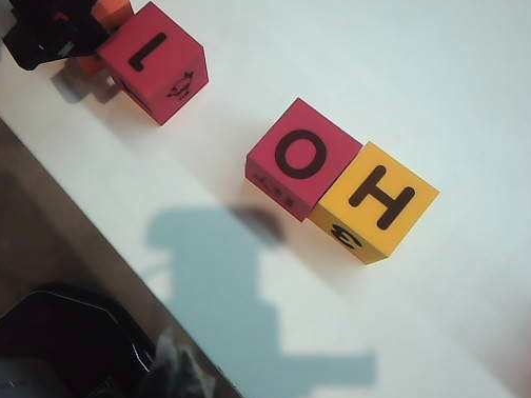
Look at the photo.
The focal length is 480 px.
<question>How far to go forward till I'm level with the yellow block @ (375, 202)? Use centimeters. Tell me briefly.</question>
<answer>16.8cm in the pointing direction.</answer>
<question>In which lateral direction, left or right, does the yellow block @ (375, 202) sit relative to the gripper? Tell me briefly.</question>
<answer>Right, I think.</answer>
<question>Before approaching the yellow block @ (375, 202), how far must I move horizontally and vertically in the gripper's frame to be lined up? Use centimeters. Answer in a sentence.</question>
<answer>Shift 9.5cm right and 7.7cm down.</answer>
